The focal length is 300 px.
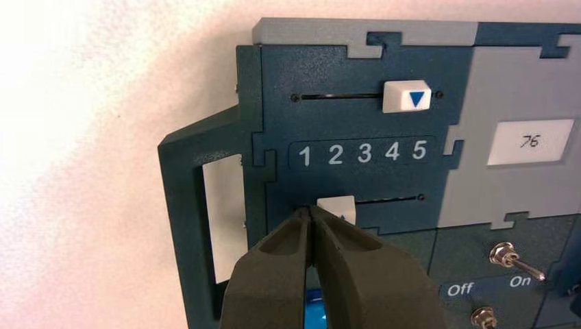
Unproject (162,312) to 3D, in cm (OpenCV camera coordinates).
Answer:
(-11.6, 13.4, 27.0)

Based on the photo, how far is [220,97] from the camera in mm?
211

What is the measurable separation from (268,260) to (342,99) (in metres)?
0.08

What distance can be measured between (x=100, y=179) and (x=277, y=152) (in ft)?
0.51

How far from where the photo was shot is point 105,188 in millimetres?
221

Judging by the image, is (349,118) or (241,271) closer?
(241,271)

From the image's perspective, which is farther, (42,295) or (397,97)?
(42,295)

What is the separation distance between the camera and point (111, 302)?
0.26m

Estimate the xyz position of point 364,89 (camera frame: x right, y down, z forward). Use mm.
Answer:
(34, -35, 135)

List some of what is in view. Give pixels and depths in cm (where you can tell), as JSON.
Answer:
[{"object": "blue button", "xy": [316, 310], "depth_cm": 17.2}, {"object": "bottom slider", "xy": [338, 208]}]

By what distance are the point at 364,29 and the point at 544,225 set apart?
175 millimetres

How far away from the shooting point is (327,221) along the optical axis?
0.12 meters

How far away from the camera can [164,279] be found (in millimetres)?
258

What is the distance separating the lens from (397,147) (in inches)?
5.86

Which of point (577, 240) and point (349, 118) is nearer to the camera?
point (349, 118)

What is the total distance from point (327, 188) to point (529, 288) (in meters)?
0.18

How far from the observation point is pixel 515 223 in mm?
184

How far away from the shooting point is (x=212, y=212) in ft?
0.78
